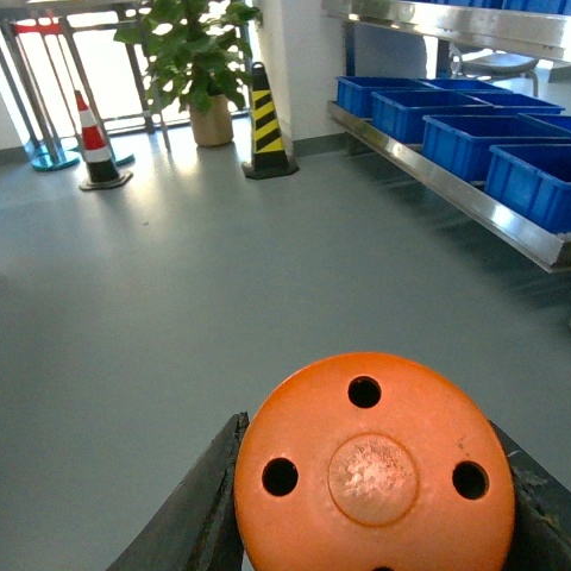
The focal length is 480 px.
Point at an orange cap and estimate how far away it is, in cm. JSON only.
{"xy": [372, 470], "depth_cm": 6.9}
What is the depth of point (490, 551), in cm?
6.6
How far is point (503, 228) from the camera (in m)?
1.613
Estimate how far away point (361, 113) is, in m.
2.613
